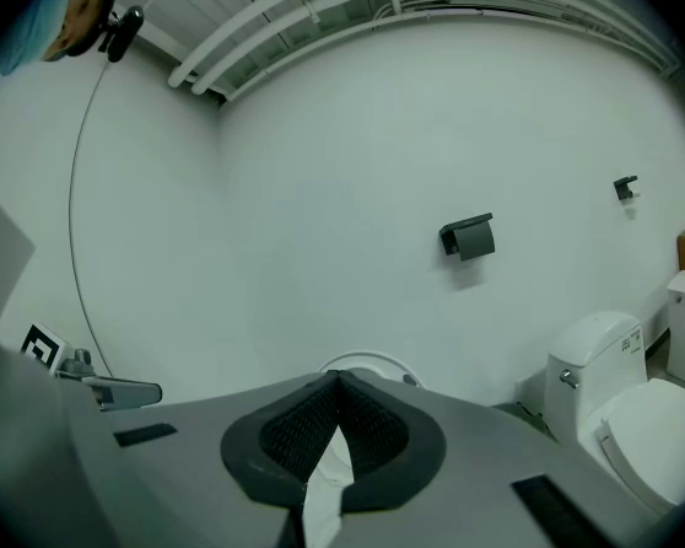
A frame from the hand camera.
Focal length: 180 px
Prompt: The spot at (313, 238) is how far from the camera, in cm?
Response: about 83.1 centimetres

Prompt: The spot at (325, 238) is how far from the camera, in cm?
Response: about 81.3 centimetres

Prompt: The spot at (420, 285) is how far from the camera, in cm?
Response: about 69.9 centimetres

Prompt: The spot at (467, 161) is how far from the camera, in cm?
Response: about 62.3 centimetres

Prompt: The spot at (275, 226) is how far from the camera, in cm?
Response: about 89.3 centimetres

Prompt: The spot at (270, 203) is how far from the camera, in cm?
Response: about 90.2 centimetres

